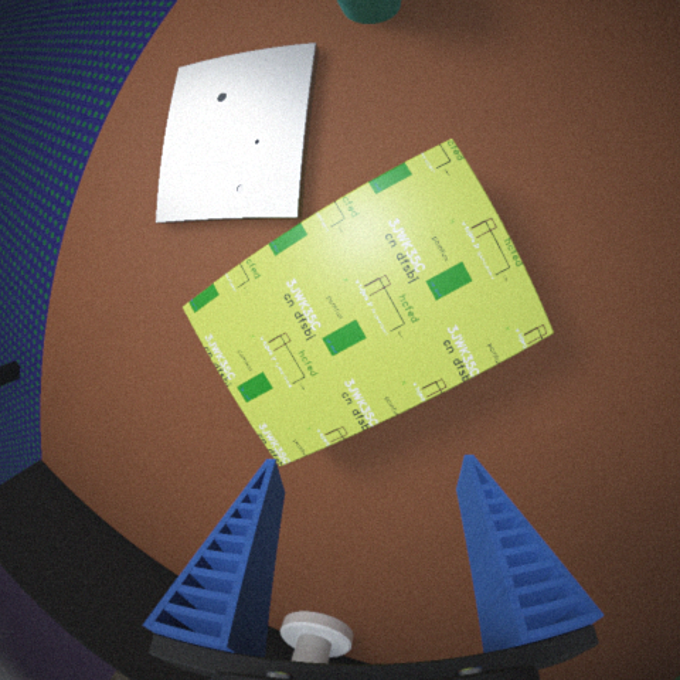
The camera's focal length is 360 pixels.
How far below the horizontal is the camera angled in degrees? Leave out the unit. 74
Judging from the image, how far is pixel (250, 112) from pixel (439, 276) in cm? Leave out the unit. 19
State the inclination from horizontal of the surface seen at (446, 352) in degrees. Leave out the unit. 0
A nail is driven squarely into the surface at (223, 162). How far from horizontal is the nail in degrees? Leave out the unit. 90
